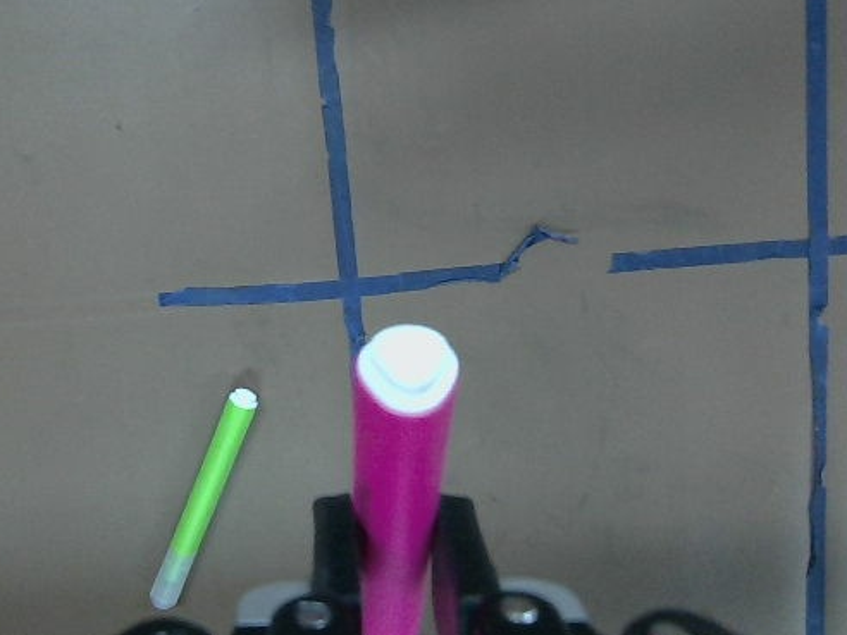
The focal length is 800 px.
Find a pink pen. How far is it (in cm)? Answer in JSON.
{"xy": [405, 372], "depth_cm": 12.1}
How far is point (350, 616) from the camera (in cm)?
11.5
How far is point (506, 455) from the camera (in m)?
0.430
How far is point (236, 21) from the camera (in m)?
0.397
